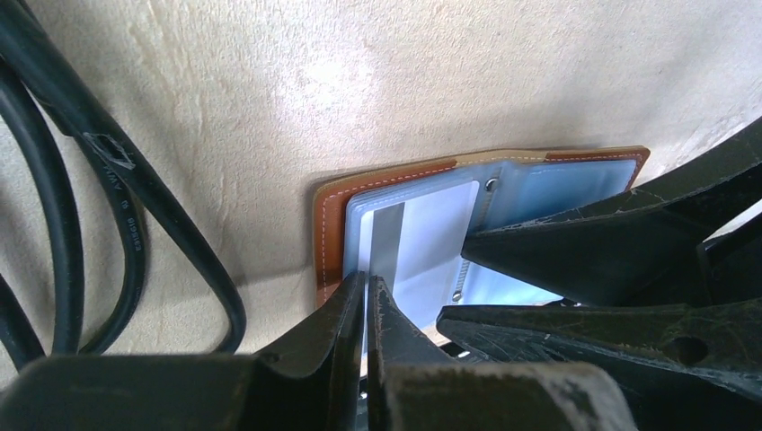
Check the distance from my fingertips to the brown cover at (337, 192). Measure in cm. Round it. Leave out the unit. 4
